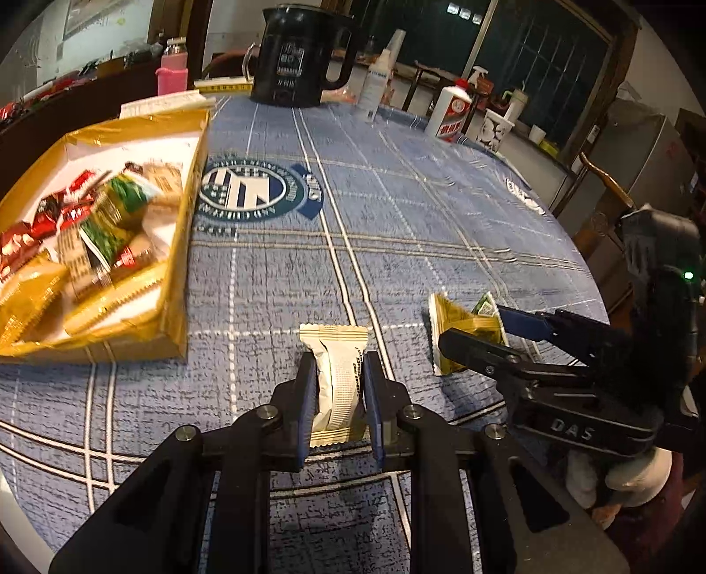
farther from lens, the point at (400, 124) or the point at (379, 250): point at (400, 124)
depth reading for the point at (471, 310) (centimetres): 20.1
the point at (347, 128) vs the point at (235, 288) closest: point at (235, 288)
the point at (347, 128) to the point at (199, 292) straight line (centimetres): 41.4
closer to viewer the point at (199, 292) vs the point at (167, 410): point at (167, 410)
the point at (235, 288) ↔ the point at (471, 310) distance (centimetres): 17.6
